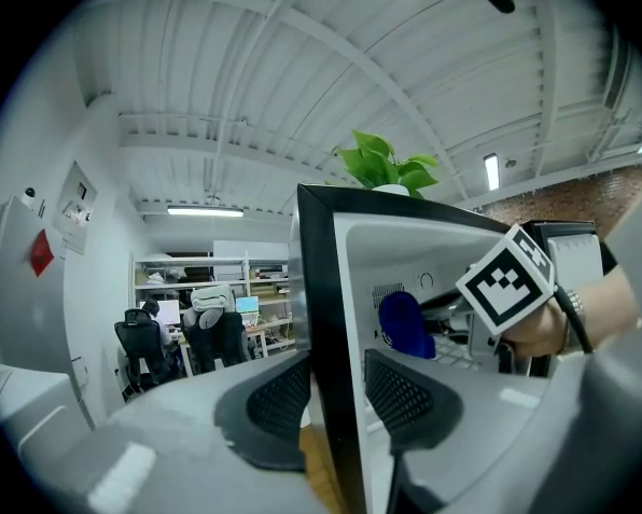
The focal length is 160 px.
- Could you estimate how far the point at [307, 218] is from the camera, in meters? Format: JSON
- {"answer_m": 0.098}
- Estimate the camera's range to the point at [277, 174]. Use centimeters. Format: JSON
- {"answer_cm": 238.2}
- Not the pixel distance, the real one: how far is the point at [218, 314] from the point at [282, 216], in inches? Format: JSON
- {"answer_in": 116.1}
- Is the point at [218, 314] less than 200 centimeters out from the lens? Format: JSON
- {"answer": true}
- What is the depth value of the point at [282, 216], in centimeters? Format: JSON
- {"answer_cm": 370.5}
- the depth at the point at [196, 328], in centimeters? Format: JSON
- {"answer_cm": 103.8}
